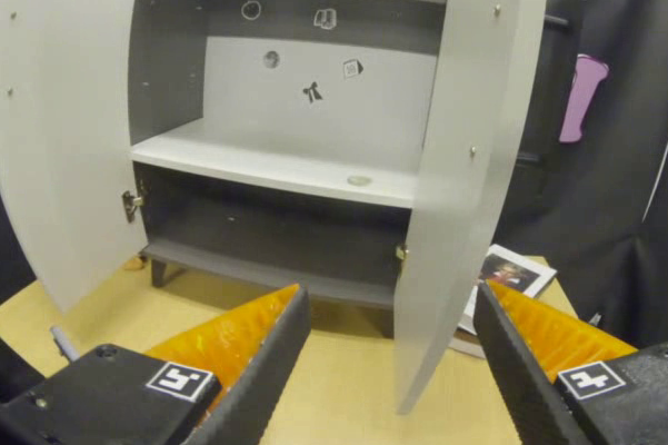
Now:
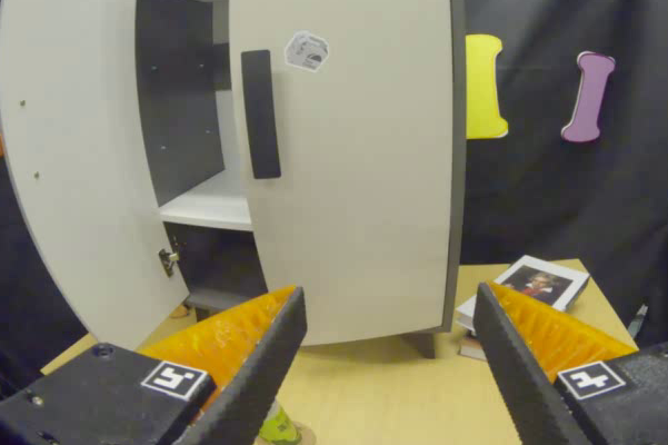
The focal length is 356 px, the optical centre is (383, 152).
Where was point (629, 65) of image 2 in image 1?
[622, 75]
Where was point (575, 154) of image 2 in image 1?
[553, 153]
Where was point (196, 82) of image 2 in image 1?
[190, 24]
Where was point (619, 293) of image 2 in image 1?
[578, 297]
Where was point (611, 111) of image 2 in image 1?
[596, 118]
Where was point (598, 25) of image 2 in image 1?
[599, 31]
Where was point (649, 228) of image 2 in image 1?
[615, 237]
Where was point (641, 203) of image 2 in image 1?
[611, 210]
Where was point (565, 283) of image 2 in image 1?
[532, 276]
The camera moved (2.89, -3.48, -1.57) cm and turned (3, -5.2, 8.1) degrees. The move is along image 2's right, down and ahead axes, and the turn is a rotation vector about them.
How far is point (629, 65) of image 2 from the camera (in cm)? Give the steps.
Match in image 1: (622, 75)
Lens distortion: too large to triangulate
Depth ≈ 83.9 cm
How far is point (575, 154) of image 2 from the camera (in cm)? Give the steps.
Match in image 1: (553, 153)
Lens distortion: too large to triangulate
Depth ≈ 95.7 cm
